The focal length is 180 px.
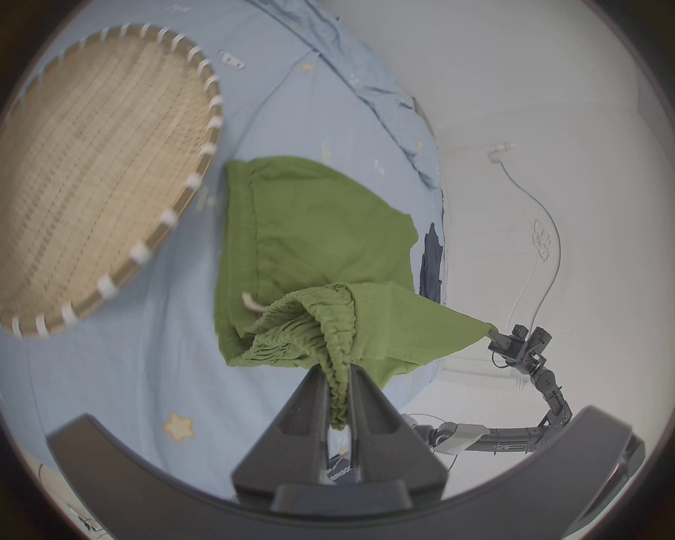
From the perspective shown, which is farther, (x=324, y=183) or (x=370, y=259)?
(x=370, y=259)

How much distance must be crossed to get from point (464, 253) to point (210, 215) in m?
1.125

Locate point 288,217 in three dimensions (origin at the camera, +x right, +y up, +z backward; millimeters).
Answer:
(-60, 66, -218)

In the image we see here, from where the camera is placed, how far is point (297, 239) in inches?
8.67

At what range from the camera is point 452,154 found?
105.8 cm

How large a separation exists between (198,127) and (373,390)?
252 mm

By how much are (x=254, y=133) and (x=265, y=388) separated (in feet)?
1.078

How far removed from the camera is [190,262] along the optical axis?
0.147m

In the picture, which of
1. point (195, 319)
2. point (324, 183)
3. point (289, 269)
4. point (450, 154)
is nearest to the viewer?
point (195, 319)

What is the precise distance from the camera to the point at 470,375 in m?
0.708

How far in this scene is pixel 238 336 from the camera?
15.8cm

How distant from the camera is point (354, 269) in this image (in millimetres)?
291

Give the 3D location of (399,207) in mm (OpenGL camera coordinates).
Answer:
(186, 186, -512)

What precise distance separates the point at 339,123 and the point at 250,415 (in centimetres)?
52.8

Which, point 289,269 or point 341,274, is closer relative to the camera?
point 289,269

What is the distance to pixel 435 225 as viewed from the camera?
0.843 meters

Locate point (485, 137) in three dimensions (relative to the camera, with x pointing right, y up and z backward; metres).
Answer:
(1.103, 0.986, -0.928)

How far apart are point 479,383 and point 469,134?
1716 mm

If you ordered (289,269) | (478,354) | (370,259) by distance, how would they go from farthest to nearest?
(478,354) > (370,259) > (289,269)

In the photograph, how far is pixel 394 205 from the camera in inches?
19.16

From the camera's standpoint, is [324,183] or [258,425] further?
[324,183]

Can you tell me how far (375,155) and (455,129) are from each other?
1.473 m

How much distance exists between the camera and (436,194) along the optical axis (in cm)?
91.8
